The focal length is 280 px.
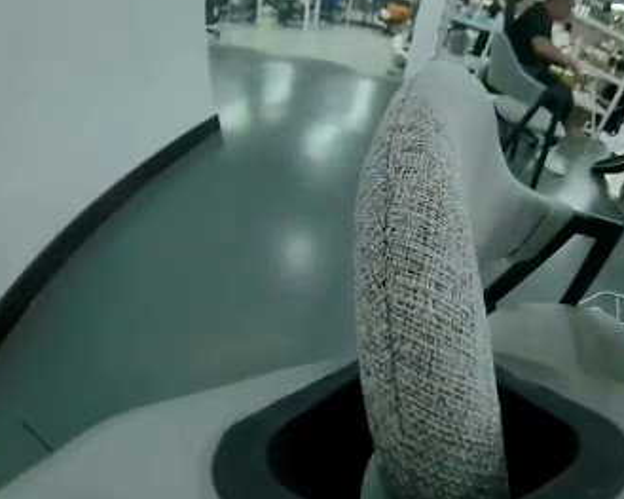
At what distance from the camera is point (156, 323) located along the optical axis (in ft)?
2.959

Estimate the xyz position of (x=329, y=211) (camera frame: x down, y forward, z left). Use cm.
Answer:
(-15.7, 120.2, -6.7)

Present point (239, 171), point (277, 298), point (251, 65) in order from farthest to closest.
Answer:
point (251, 65), point (239, 171), point (277, 298)

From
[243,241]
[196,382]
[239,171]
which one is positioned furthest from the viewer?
[239,171]

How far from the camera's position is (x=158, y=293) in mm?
967

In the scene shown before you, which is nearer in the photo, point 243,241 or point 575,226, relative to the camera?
point 575,226

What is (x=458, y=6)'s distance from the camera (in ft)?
6.571

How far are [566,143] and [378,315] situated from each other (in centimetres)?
296.1

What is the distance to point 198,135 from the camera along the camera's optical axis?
148.1cm

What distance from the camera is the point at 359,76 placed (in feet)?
7.884

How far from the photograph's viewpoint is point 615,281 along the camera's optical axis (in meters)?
0.852

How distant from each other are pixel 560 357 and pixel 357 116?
183.9 centimetres

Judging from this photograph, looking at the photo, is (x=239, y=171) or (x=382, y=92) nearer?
(x=239, y=171)

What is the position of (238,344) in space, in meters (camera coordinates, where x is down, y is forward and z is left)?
(0.274, 0.865, 0.221)

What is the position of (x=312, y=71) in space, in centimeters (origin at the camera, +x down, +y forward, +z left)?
(-164.7, 243.8, 8.6)

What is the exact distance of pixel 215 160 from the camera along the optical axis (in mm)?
1429

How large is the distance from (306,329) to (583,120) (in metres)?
3.462

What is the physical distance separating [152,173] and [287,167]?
0.628 m

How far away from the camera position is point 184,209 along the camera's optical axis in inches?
47.52

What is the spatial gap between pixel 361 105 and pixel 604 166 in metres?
2.050

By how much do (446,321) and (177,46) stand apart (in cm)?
150.7

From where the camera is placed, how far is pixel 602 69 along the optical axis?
4.708 ft

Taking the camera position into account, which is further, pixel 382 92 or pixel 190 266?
pixel 382 92
